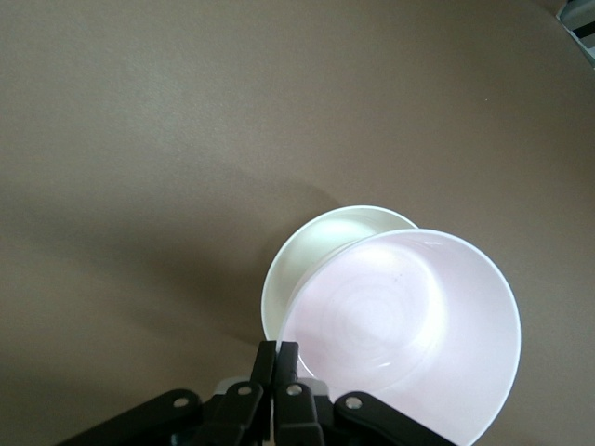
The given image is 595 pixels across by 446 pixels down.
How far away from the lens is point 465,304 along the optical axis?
183 millimetres

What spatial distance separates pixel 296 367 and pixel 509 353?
10.2 cm

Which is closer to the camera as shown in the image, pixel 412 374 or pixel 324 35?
pixel 412 374

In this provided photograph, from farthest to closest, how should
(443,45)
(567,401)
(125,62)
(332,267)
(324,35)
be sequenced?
(567,401), (443,45), (324,35), (125,62), (332,267)

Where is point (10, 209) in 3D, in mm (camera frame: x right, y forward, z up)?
(-170, 210, 10)

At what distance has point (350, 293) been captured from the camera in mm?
197

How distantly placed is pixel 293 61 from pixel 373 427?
0.716 feet

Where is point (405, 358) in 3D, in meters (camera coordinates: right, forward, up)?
(0.059, 0.201, -0.074)

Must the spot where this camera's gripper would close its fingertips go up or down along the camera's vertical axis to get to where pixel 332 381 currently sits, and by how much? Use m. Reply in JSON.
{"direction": "down", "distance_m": 0.022}

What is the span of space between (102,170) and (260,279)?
0.400ft

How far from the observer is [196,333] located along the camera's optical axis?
0.246 m

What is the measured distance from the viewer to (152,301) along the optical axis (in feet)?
0.774

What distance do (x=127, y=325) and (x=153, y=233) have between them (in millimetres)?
63

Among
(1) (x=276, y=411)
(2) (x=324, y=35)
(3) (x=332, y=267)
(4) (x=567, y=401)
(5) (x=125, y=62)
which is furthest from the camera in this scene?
(4) (x=567, y=401)

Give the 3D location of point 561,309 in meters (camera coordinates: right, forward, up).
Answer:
(0.237, 0.323, -0.075)

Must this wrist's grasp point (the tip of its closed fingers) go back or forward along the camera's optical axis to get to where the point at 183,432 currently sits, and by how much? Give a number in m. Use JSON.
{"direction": "back", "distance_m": 0.059}

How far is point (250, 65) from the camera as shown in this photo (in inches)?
9.15

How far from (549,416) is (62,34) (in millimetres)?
488

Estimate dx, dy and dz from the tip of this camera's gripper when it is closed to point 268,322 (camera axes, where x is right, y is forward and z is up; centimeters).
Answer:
(-1.2, 8.3, -0.4)

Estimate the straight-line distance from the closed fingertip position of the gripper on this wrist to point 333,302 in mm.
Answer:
48

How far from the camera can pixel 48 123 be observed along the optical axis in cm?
20.9

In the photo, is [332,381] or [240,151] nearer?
[332,381]

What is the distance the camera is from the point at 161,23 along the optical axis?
217mm

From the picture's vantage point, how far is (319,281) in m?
0.195

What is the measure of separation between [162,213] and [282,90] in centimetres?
11.3

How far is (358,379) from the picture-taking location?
19.9cm

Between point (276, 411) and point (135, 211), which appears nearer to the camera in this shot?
point (276, 411)
